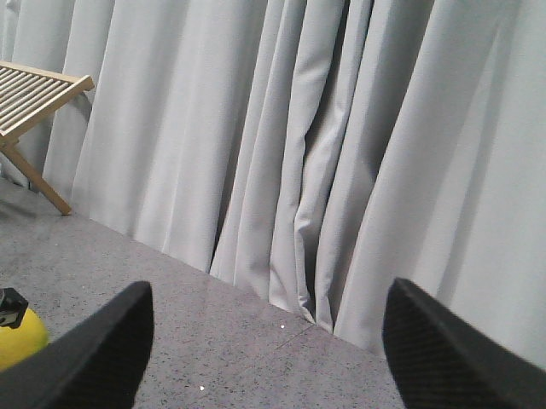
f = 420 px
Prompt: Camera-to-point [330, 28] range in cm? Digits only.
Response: 57.3

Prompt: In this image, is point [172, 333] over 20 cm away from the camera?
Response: yes

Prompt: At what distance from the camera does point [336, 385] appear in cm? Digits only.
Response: 46.0

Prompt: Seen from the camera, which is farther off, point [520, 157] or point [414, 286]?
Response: point [520, 157]

